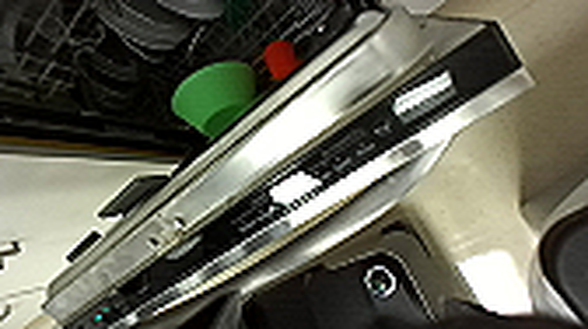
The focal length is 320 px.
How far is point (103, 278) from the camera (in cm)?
36.1
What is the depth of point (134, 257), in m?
0.336
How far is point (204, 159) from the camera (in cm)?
29.7
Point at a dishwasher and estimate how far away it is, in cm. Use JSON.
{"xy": [264, 204], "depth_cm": 27.1}
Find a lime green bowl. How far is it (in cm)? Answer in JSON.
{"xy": [211, 99], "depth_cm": 64.6}
